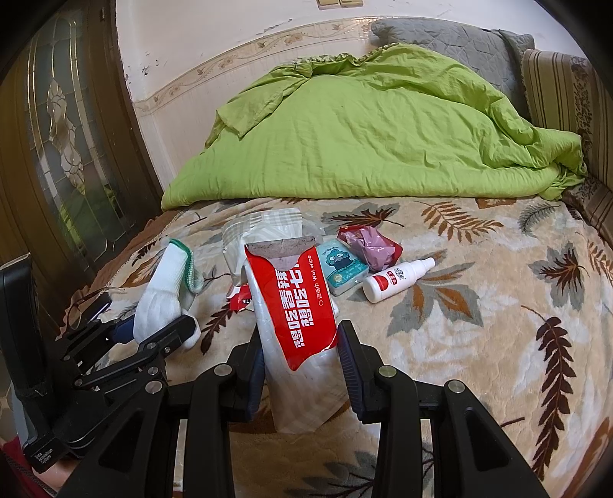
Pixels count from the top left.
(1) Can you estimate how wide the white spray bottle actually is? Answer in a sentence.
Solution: The white spray bottle is approximately 2.9 centimeters in width.
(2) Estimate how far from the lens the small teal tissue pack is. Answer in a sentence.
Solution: The distance between the camera and the small teal tissue pack comes out to 27.9 centimeters.
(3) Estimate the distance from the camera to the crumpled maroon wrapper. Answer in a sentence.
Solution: The camera sees the crumpled maroon wrapper at a depth of 26.8 centimeters.
